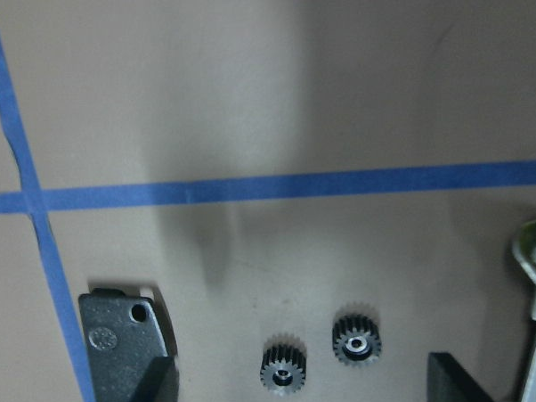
Looking at the image, how far left or right of the fingertips is the bearing gear seen at (356, 342)?
(1) left by 32 millimeters
(2) right by 32 millimeters
2
Robot, how far forward along the tool axis is the bearing gear seen at (356, 342) from your fingertips?
(1) 122 millimeters
(2) 43 millimeters
(3) 86 millimeters
(4) 61 millimeters
2
